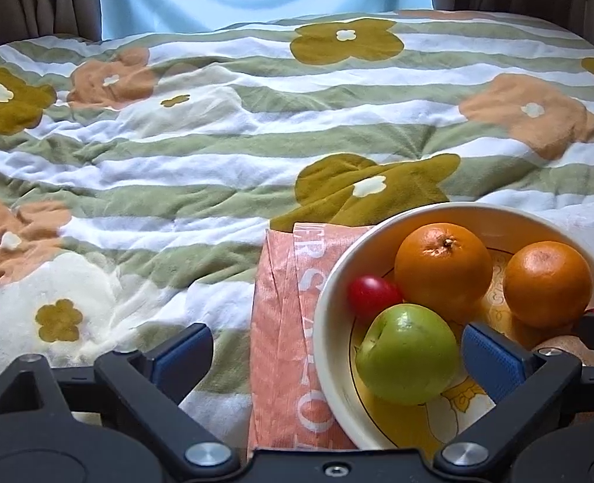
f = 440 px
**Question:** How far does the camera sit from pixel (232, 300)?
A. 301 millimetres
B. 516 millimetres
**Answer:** B.

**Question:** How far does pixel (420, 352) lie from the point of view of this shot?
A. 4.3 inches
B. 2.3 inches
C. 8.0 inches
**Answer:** C.

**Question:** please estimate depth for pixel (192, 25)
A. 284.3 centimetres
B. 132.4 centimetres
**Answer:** B.

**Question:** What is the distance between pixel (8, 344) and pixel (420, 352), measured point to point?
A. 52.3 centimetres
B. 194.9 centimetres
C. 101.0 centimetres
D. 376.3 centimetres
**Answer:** A.

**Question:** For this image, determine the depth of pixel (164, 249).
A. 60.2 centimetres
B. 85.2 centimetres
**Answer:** A.

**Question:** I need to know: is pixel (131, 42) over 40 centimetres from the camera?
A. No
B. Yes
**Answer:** B.

